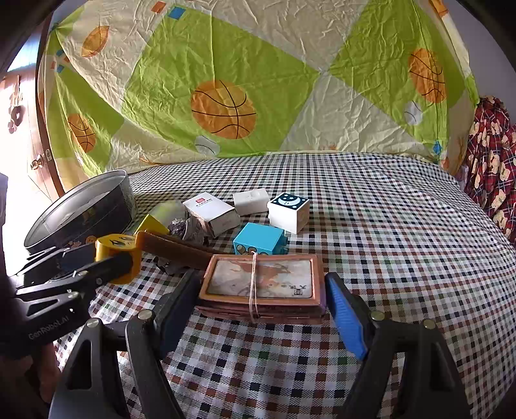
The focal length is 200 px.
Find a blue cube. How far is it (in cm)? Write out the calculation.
Pixel: (259, 239)
Edges: (235, 238), (287, 239)
Span in pixels = √((287 − 235)² + (239 − 238)²) = 52 px
Actual span ≈ 4.8 cm
Depth = focal length × actual span / span in pixels = 200 × 4.8 / 52 = 18.5 cm
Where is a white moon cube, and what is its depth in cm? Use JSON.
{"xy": [288, 211], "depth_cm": 21.2}
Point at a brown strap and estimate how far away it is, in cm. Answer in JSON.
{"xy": [175, 249], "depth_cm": 15.0}
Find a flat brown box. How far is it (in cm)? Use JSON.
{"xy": [262, 290], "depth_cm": 10.3}
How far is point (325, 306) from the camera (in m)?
0.092
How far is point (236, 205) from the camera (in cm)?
25.2
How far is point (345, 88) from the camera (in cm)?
34.5
